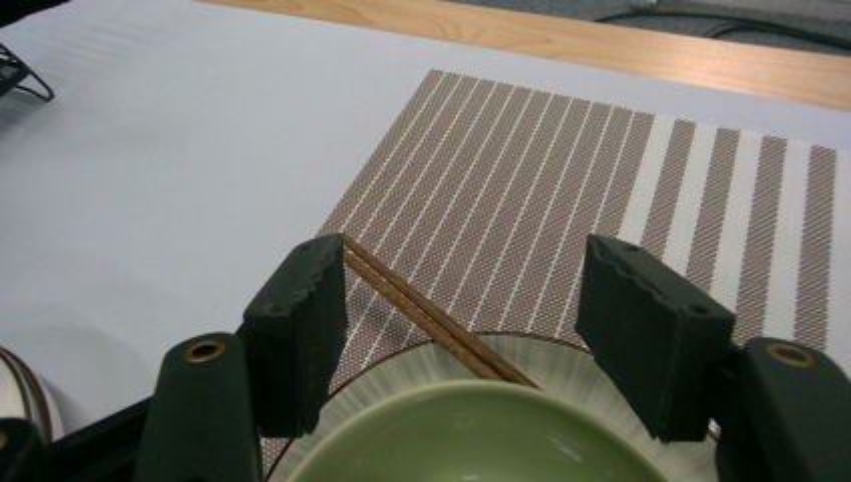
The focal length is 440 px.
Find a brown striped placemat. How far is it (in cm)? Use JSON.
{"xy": [508, 169], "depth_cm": 25.5}
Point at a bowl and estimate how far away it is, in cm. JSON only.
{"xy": [476, 430], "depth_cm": 13.3}
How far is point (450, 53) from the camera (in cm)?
32.0
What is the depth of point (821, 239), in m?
0.208
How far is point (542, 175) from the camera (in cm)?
25.0
